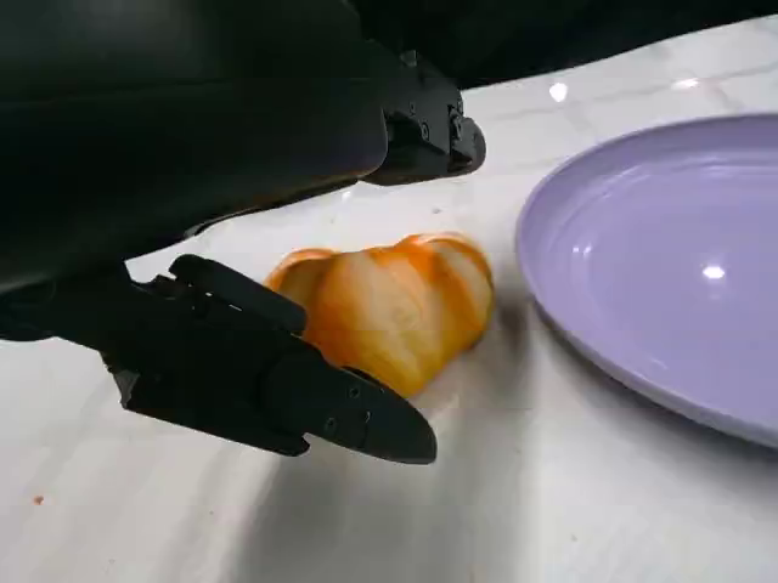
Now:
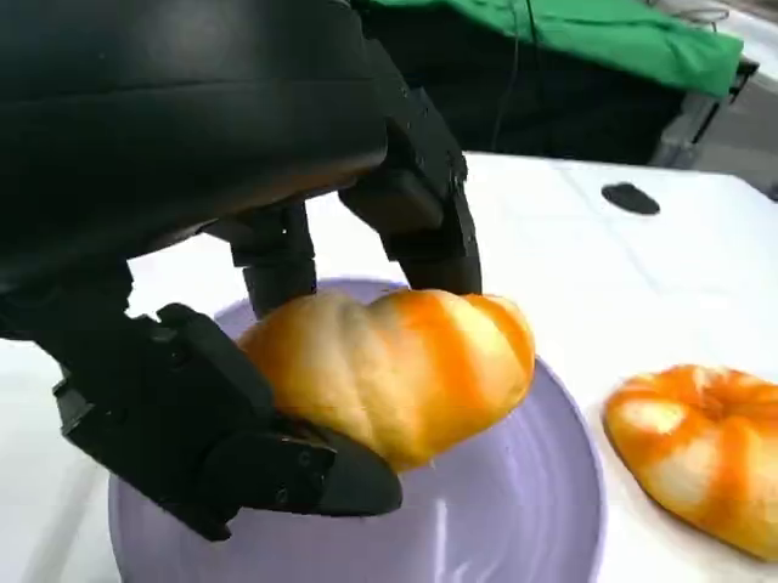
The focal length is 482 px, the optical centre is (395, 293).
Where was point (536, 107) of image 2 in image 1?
out of view
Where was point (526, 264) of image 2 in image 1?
out of view
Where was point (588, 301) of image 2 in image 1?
out of view
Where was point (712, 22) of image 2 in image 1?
out of view
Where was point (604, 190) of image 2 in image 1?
out of view
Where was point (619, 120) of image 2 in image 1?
out of view
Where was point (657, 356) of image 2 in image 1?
out of view
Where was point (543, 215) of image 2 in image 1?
out of view
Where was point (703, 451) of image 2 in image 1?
out of view
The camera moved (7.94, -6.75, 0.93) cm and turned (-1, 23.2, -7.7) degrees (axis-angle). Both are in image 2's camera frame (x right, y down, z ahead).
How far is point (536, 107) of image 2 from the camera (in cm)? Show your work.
Same point in image 1: out of view, so can't triangulate
Depth ≈ 68.0 cm
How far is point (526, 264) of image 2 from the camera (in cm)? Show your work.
Same point in image 1: out of view, so can't triangulate
Depth ≈ 36.4 cm
